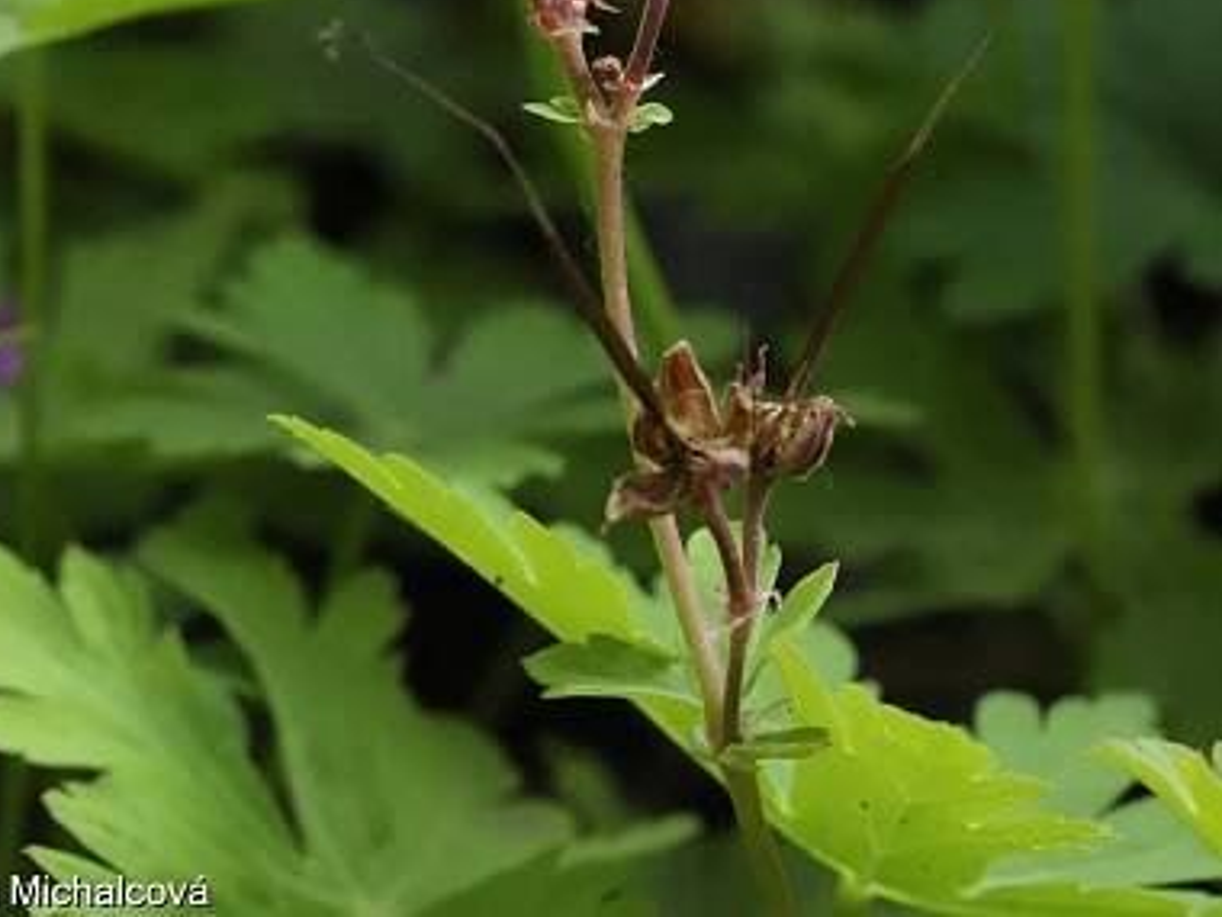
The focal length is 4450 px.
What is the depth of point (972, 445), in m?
0.40
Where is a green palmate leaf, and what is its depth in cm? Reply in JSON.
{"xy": [197, 754], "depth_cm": 30.2}
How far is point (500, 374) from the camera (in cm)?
35.3
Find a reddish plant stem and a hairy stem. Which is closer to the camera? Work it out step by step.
Reddish plant stem: at (625, 329), depth: about 25.9 cm
Hairy stem: at (1078, 104), depth: about 38.4 cm
Compare the depths: 25.9 < 38.4
Closer: reddish plant stem
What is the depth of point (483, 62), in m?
0.49
